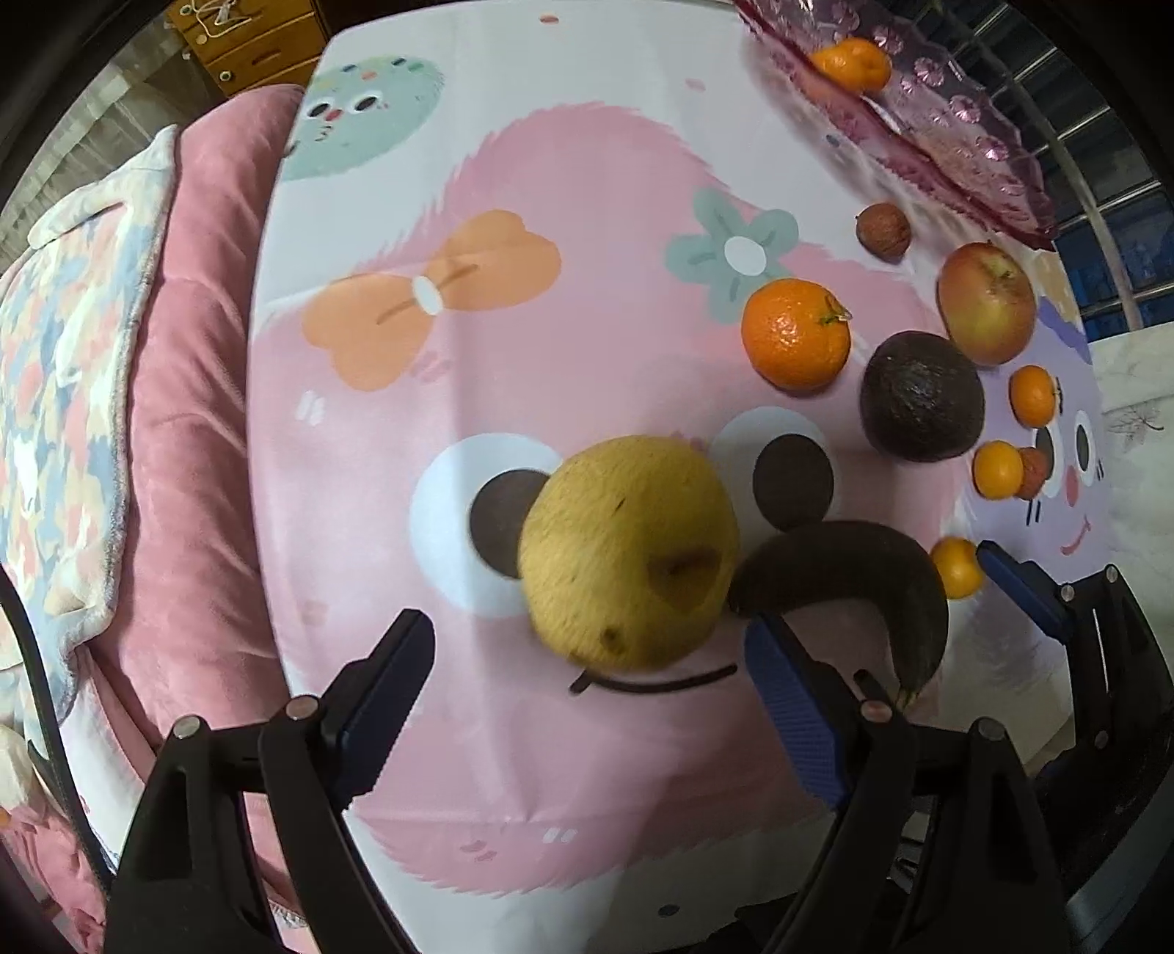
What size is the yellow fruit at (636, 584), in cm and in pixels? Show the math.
Real size: about 6.5 cm
Opposite edges: (601, 443), (658, 670)
Apparent size = sqrt((658 - 601)^2 + (670 - 443)^2) = 234 px
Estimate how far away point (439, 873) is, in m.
0.161
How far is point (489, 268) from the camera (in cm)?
16.3
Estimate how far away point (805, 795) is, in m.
0.176
